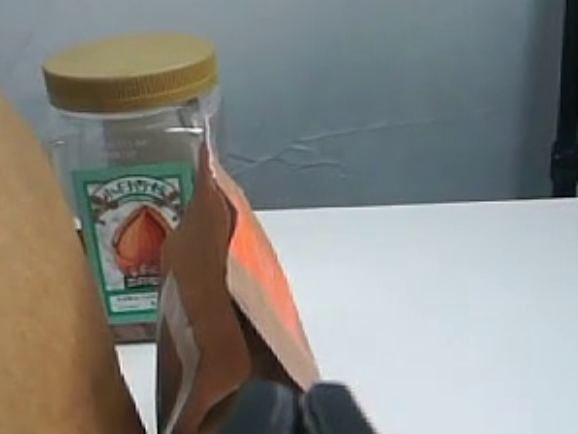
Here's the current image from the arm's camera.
How far would I have to move to get from the surface at (82, 310) to the surface at (2, 386) in a straight line?
approx 8 centimetres
How far does the camera sit from the surface at (375, 196)?
Estimated at 100 centimetres.
Compute the depth of the surface at (388, 365) in camera coordinates.
Looks like 50 centimetres.
